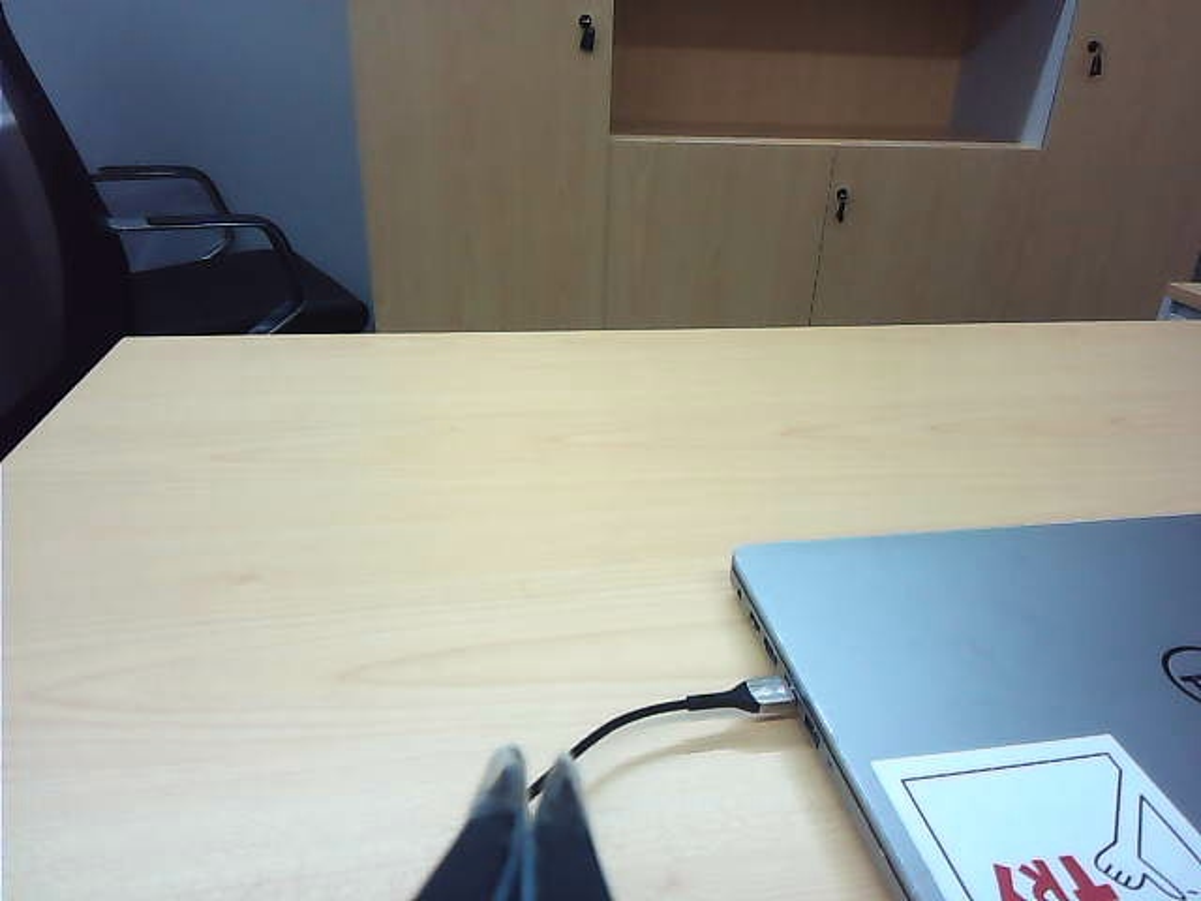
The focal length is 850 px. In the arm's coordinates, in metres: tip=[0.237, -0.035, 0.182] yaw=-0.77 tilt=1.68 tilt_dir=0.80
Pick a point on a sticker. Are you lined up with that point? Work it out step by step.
Sticker: at (1053, 821)
Going straight down, the gripper lands: below the picture
Error right in the picture ≈ 0.146 m
Error up in the picture ≈ 0.129 m
Picture right, in the arm's axes = (cos(yaw), sin(yaw)) = (cos(-0.77), sin(-0.77)) = (0.718, -0.696)
Picture up, in the arm's axes = (-sin(yaw), cos(yaw)) = (0.696, 0.718)
Move = error right * picture right + error up * picture up = 0.146 * (0.718, -0.696) + 0.129 * (0.696, 0.718) = (0.195, -0.009) m
New position = tip + move = (0.237, -0.035) + (0.195, -0.009) = (0.432, -0.044) m
Length of the move = sqrt(0.195^2 + (-0.009)^2) = 0.195 m
Lined up (within 0.02 m)? 0.195 >= 0.02, so no
